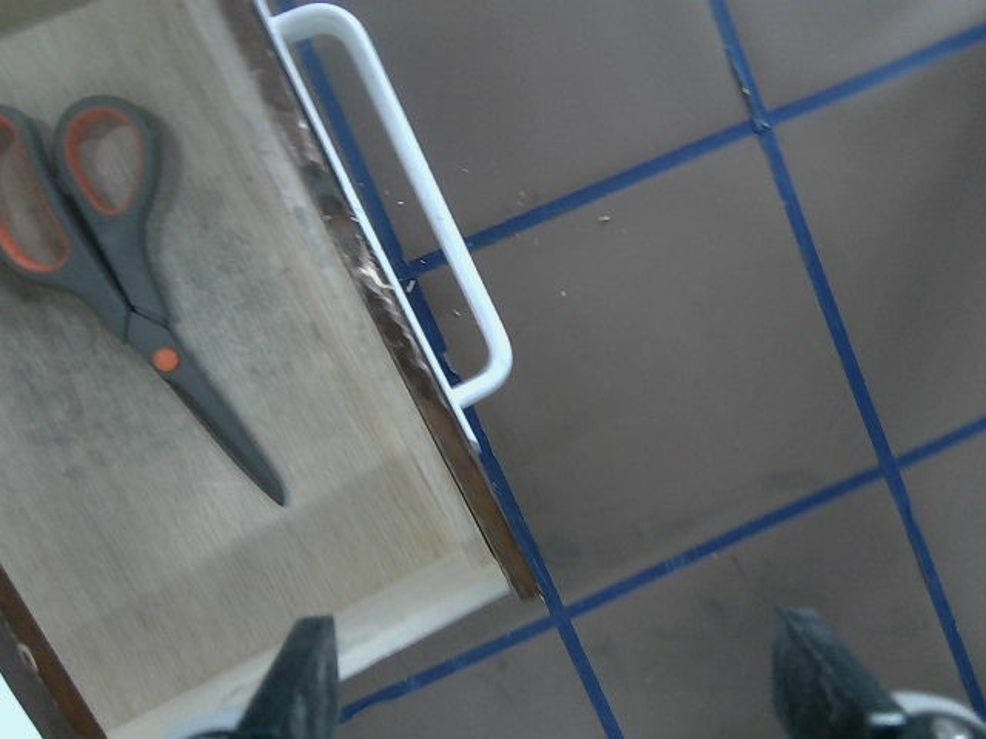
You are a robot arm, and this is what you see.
The lateral move that lines the hand up with the scissor handle seen at (108, 150) is 7 inches left.
Only counting the approach direction, the scissor handle seen at (108, 150) is forward of the fingertip plane by 6 inches.
